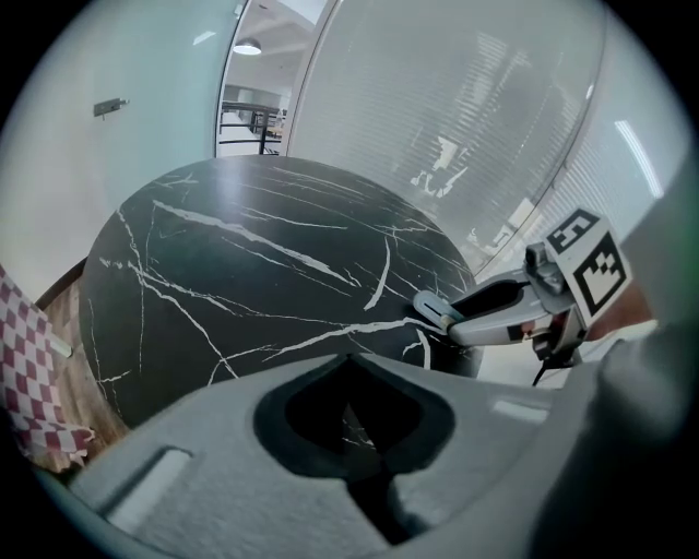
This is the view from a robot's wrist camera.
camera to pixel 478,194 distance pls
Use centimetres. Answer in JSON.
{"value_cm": 47.5}
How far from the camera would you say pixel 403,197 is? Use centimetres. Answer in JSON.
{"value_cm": 61.5}
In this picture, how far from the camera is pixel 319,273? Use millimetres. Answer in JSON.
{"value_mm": 193}
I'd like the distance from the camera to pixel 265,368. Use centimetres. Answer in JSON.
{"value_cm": 11.0}
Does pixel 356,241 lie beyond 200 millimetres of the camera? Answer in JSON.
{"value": true}
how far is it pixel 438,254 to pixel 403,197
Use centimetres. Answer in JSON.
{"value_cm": 39.0}
